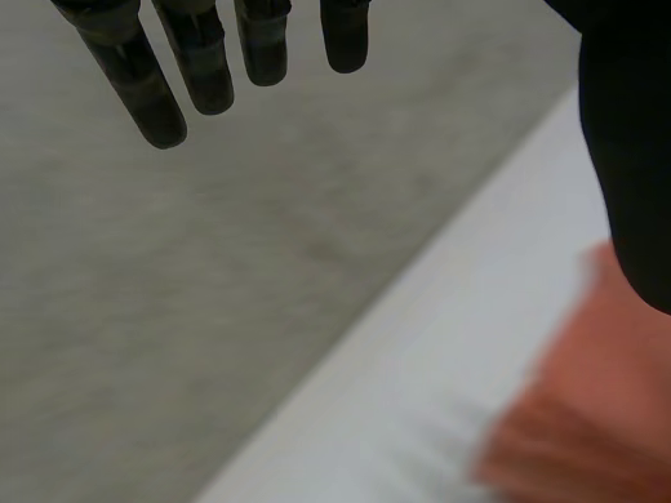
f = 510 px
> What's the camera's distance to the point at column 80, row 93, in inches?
Looks like 24.4 inches.
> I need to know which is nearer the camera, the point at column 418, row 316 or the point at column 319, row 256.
The point at column 418, row 316 is nearer the lens.
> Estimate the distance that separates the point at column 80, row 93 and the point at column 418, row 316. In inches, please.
About 18.9 inches apart.
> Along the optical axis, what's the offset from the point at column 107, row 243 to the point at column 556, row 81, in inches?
Approximately 7.6 inches.
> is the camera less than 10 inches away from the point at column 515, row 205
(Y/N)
N
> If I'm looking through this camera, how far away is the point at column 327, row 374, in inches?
About 25.4 inches.
